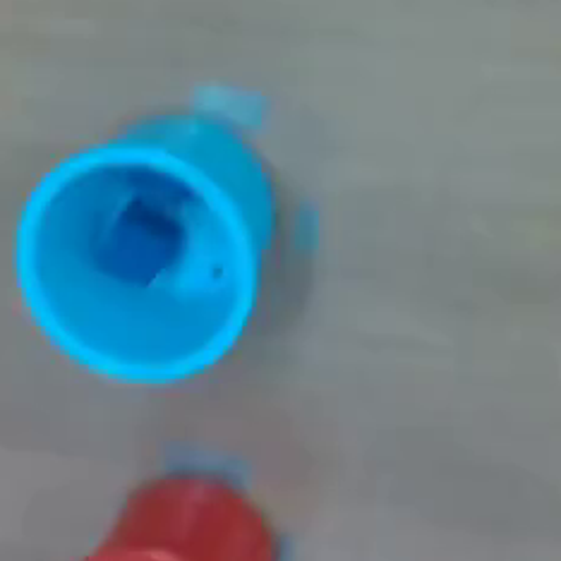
**Sorting detections by x descending, would the red cup come before or after an object sitting exactly at the image centre?**
after

**Of left or right, which half of the picture lacks the red cup?**
right

